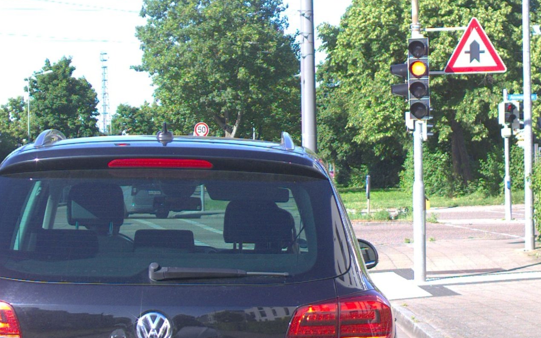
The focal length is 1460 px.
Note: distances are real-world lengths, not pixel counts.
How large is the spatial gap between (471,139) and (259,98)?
1946cm

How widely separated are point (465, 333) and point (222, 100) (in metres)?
56.3

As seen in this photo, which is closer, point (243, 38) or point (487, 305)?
point (487, 305)

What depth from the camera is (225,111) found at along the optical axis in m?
69.1

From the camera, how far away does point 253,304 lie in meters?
4.67

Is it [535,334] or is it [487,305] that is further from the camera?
[487,305]

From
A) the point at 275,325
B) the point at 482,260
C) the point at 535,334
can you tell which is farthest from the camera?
the point at 482,260

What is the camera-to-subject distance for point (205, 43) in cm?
6614

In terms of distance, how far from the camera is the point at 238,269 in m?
4.70

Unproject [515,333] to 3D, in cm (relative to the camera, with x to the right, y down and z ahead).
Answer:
(217, 145, 1295)

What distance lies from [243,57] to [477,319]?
175 ft

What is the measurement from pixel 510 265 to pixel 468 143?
3029 cm

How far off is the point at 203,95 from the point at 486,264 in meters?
47.0

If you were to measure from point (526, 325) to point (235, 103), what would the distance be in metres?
66.3

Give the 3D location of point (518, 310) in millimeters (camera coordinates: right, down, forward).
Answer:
(2548, 1441, 14983)

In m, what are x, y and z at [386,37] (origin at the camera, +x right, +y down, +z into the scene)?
(3.85, -4.36, 48.61)

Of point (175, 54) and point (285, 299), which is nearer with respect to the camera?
point (285, 299)

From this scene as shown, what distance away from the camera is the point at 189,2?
69.2 metres

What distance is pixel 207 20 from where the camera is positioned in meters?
67.5

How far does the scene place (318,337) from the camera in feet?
15.6

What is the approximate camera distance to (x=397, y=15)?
48.6 metres

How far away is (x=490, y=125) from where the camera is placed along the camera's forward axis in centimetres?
4902

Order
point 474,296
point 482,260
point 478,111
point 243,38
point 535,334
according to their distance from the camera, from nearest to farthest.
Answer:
point 535,334, point 474,296, point 482,260, point 478,111, point 243,38
